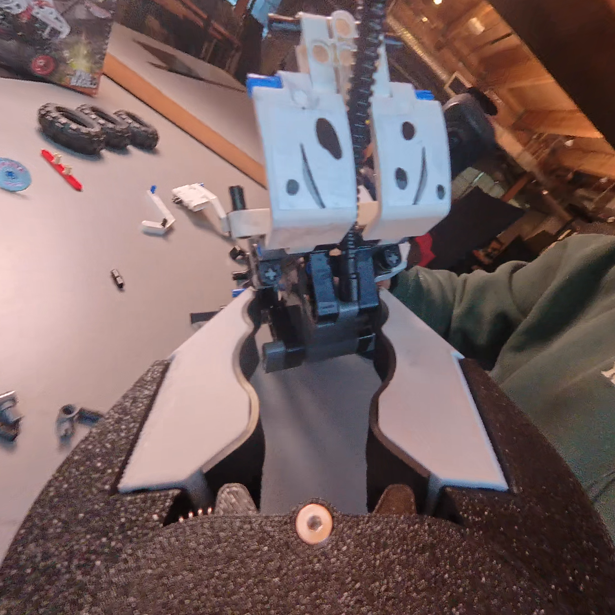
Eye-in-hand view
In this picture, how far from the camera is point column 522, row 15?
[A] 294 cm [B] 612 cm
=> [A]
What's the depth to point column 279, row 499?
[A] 9 cm [B] 19 cm [C] 40 cm
=> [B]
At what distance from the camera does point column 402, row 225 appear?
[A] 10 cm [B] 40 cm [C] 20 cm [D] 5 cm
=> [A]
what's the real distance point column 279, row 499 to point column 449, row 476
[A] 10 cm [B] 17 cm
=> [B]
In the actual world, point column 196, row 462 is how far from point column 596, row 294?
[A] 62 cm [B] 41 cm
=> [B]
